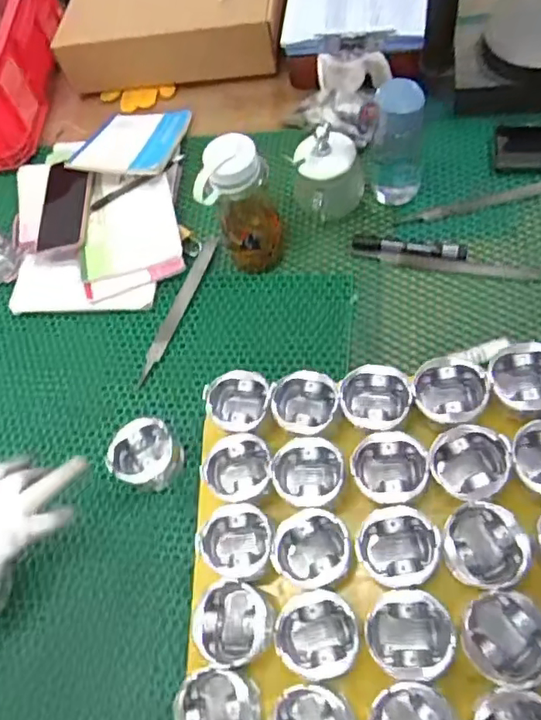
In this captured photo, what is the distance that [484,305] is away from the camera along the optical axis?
681 millimetres

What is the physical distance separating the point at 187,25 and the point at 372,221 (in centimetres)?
64.2

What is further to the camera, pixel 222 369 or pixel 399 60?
pixel 399 60

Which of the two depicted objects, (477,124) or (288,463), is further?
(477,124)

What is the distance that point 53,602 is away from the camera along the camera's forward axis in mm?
592

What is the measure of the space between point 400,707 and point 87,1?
1.18 m

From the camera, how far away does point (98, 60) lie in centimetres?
88.5

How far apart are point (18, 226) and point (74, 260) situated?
122 mm

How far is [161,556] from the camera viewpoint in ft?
1.97

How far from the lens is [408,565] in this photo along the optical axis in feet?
1.65

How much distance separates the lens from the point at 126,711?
53.8cm

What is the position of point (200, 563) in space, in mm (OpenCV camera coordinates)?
(-68, 197, 540)

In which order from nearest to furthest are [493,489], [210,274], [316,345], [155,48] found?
[493,489], [316,345], [210,274], [155,48]

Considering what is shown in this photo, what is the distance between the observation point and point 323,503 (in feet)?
1.77

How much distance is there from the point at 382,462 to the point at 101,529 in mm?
321

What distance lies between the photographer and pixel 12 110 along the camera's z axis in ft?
2.75

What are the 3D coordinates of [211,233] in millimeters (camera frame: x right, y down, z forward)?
(-83, -179, 794)

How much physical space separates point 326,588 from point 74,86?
0.87 meters

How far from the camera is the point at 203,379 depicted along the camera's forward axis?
691 millimetres

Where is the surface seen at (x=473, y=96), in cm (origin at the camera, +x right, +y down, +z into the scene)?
(28.1, -36.5, 77.7)

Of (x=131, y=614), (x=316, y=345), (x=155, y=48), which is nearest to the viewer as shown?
(x=131, y=614)

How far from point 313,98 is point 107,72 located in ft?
1.13

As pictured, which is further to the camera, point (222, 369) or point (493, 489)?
point (222, 369)
